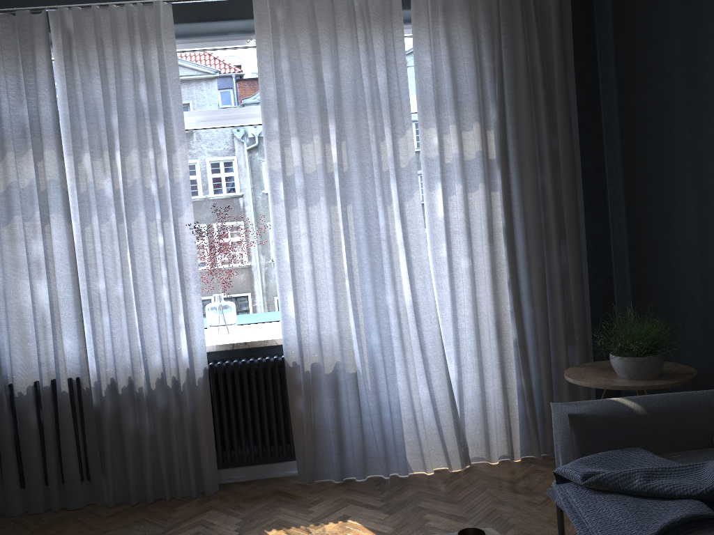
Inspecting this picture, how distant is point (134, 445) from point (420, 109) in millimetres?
2510

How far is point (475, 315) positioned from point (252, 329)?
1.38 metres

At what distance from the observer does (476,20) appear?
138 inches

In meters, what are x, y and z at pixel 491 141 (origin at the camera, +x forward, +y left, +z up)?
(3.53, -0.77, 0.78)

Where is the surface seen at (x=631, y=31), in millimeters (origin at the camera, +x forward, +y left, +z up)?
(3392, -1505, 1349)

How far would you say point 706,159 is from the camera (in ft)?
9.38

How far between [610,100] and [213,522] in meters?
3.26

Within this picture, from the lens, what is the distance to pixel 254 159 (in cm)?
387

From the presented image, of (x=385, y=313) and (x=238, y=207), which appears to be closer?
(x=385, y=313)

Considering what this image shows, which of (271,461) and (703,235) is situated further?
(271,461)

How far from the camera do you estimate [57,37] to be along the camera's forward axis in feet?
11.1

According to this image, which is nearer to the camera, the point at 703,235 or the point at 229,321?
the point at 703,235

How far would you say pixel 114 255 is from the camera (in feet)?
11.3

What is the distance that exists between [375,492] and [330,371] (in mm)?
698

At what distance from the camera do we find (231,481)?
3.70 metres

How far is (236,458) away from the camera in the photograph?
11.7ft

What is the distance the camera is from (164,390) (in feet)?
11.5

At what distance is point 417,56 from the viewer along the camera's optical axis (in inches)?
139

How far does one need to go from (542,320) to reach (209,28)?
2629 millimetres

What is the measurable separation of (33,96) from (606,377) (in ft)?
10.9

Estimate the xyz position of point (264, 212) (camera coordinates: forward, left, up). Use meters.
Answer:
(3.89, 0.58, 0.41)
